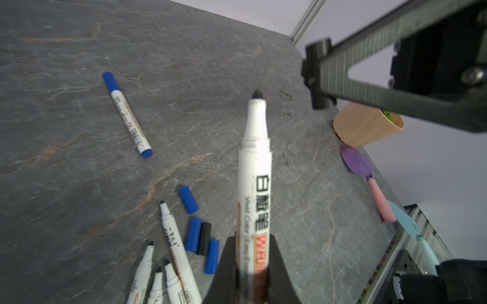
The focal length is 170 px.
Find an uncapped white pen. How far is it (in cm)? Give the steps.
Position in the image: (254, 184)
Opposite edges: (237, 196), (270, 197)
Size in the image = sqrt((270 - 237)^2 + (197 - 196)^2) = 33 px
True size: about 1.2 cm
Distance from the camera = focal length * true size / size in the image = 170 * 1.2 / 33 = 6.2 cm
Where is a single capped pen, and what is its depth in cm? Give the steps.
Position in the image: (127, 114)
Opposite edges: (105, 72), (148, 157)
Size in the image = sqrt((148 - 105)^2 + (157 - 72)^2) = 95 px
True size: about 13.9 cm
Distance from the camera = focal length * true size / size in the image = 170 * 13.9 / 95 = 24.9 cm
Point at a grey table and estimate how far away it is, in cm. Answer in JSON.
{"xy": [79, 132], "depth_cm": 21.0}
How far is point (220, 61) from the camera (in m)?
0.406
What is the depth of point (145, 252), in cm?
18.4
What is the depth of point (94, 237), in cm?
17.5
